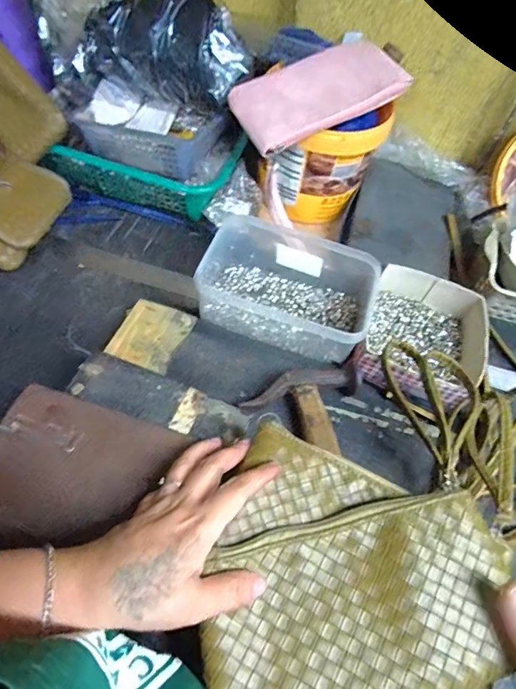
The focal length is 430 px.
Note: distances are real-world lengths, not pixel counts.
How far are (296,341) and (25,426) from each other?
0.947 ft

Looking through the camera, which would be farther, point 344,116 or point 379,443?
point 344,116

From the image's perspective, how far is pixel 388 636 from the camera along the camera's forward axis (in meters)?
0.269

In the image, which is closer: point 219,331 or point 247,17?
point 219,331

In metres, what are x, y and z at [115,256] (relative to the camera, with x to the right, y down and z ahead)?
(-0.186, -0.114, 0.558)

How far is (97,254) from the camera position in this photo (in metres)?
0.554

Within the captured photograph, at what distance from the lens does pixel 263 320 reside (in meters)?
0.517

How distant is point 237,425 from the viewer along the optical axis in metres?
0.394

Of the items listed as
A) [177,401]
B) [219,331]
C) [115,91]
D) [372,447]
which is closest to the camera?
[177,401]

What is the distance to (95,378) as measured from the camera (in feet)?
1.308

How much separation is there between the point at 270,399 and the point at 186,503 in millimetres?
167

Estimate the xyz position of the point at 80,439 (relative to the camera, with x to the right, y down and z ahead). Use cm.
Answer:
(-14.6, 7.8, 35.2)

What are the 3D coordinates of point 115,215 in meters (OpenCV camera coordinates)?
(-0.197, -0.178, 0.591)

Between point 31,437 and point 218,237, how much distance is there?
27.8 centimetres

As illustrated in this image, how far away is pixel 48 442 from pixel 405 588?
0.935 feet

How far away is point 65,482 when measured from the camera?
1.088 ft

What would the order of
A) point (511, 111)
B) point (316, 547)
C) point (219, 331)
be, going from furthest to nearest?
1. point (511, 111)
2. point (219, 331)
3. point (316, 547)

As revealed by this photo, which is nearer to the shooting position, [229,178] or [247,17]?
[229,178]

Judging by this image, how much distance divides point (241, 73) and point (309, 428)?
0.431 meters

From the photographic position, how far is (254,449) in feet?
1.071

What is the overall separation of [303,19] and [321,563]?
27.30 inches

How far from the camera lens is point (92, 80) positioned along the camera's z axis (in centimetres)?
55.9

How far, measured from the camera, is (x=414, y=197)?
2.186 ft
